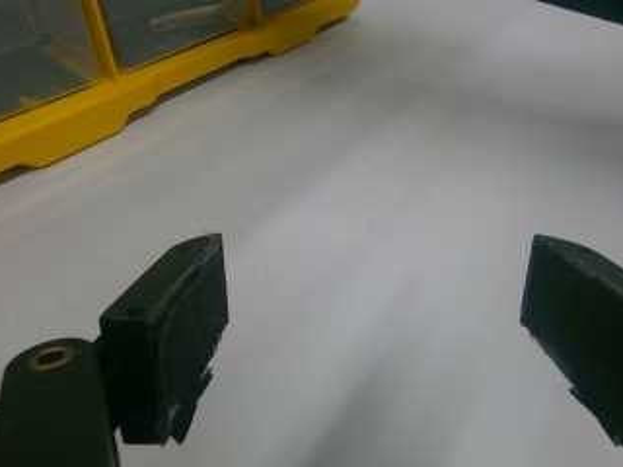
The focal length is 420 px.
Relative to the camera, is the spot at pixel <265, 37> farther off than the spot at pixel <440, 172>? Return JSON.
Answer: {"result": true}
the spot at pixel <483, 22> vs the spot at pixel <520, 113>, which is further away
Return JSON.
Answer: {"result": "spot at pixel <483, 22>"}
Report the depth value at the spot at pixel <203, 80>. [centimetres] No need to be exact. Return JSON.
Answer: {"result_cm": 31}
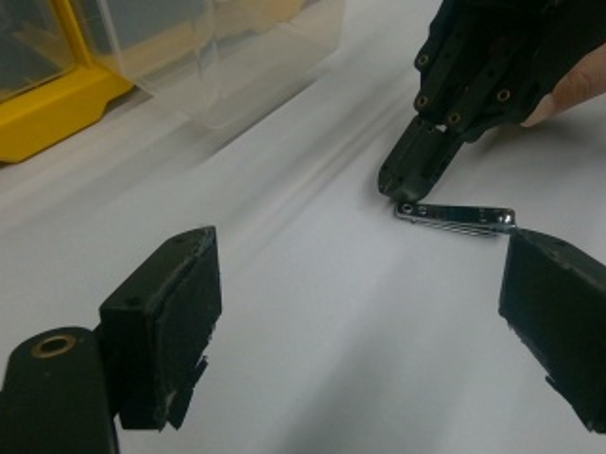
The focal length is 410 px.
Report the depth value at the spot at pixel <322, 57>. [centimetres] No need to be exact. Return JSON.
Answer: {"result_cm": 28}
